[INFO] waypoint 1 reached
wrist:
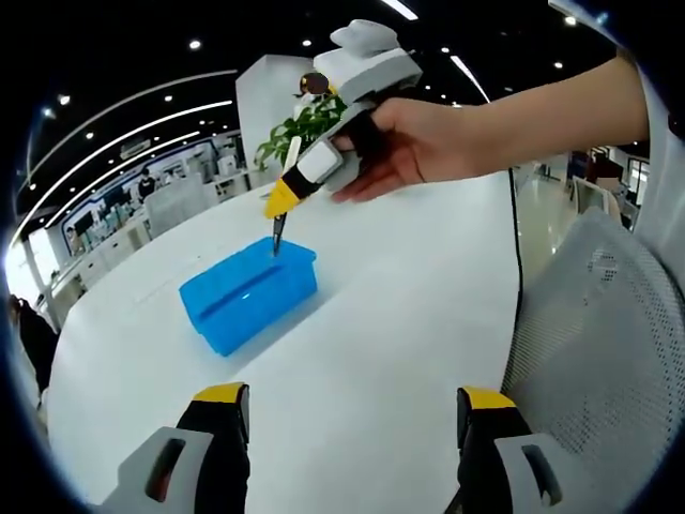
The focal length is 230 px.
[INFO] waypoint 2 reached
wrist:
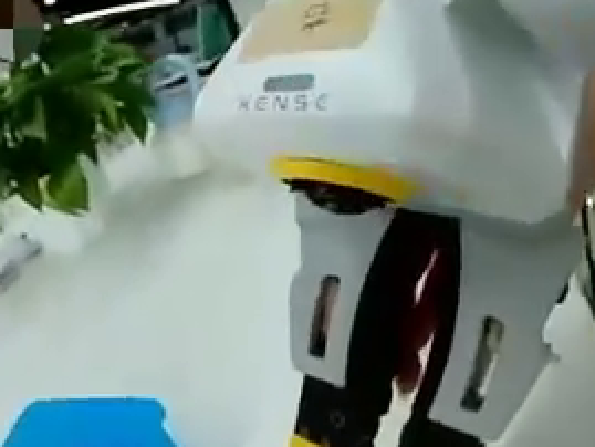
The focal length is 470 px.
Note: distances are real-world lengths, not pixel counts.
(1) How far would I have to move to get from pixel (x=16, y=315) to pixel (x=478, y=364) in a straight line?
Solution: 2 ft
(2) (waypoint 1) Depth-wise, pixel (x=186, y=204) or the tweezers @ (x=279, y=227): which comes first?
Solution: the tweezers @ (x=279, y=227)
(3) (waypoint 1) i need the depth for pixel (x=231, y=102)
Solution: 10 ft
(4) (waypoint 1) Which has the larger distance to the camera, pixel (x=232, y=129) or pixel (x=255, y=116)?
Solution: pixel (x=232, y=129)
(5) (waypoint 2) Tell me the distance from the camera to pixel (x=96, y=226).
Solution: 2 ft
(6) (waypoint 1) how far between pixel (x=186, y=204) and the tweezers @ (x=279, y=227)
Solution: 5 ft
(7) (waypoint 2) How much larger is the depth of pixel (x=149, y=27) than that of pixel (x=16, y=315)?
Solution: 15 ft
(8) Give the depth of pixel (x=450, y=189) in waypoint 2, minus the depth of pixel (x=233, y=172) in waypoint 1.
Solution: -8 ft
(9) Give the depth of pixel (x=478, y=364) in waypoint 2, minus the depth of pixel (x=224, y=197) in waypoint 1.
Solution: -9 ft
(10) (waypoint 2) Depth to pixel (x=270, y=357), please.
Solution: 1 ft
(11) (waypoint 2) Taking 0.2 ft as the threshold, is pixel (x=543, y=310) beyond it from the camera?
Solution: yes
